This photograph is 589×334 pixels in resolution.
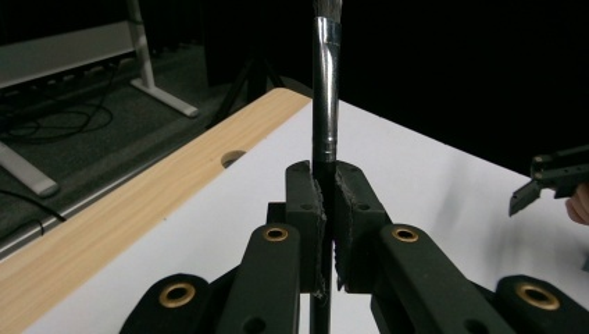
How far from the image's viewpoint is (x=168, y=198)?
393mm

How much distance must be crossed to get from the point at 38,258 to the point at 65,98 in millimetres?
1728

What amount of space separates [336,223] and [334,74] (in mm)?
46

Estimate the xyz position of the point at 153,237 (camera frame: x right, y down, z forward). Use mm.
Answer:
(-153, 78, 329)

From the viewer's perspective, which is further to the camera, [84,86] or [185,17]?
[185,17]

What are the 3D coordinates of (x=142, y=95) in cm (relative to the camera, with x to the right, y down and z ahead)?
(-89.4, -42.1, 177.5)

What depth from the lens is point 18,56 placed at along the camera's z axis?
4.081 feet

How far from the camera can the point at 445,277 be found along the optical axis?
0.189 ft

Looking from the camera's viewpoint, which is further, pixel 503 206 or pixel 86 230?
pixel 503 206

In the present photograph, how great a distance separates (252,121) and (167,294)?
0.504 m

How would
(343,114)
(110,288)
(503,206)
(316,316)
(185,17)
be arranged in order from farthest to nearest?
1. (185,17)
2. (343,114)
3. (503,206)
4. (110,288)
5. (316,316)

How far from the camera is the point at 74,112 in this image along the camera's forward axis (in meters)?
1.572

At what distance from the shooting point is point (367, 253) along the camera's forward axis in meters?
0.080

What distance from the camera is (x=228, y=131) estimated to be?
1.695ft

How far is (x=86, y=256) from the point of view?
1.053 ft

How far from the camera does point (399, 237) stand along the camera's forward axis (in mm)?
72

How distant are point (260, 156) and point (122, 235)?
0.205m
